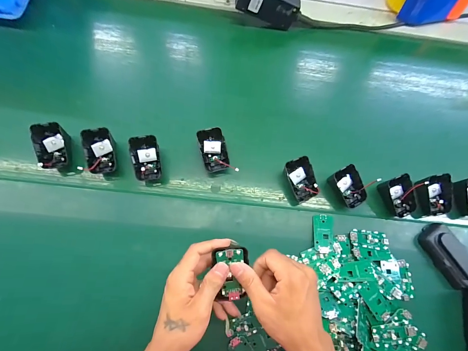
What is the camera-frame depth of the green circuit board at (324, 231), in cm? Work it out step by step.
Edges: (322, 214), (323, 253)
True size across the view: about 6.3 cm
Size in pixels = sqrt((323 - 322)^2 + (253 - 214)^2) = 39 px
Focal length: about 240 px
Depth = focal length * true size / size in pixels = 240 * 6.3 / 39 = 38.8 cm
